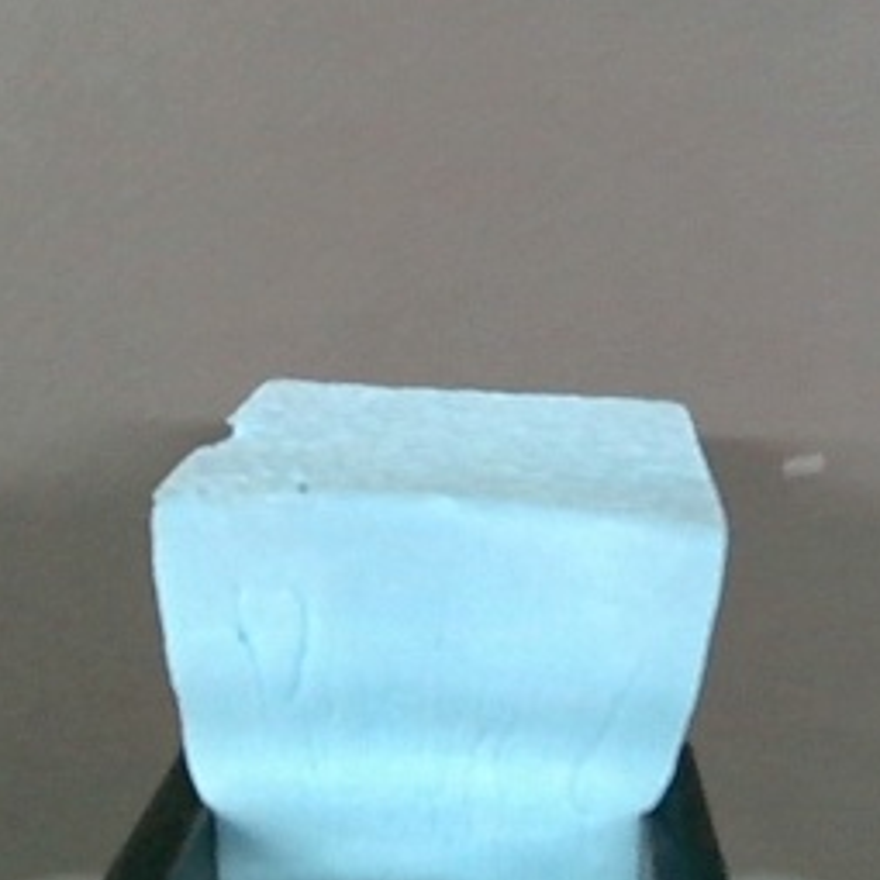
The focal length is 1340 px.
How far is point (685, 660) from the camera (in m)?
0.14
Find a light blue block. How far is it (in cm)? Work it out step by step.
Location: (436, 598)
Endpoints: (180, 709), (680, 737)
Size in the image = √((680 - 180)² + (737 - 709)²) = 501 px
Real size ≈ 5.2 cm
Depth = focal length × real size / size in the image = 1340 × 5.2 / 501 = 13.9 cm
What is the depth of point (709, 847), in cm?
13.4
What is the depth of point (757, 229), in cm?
24.4
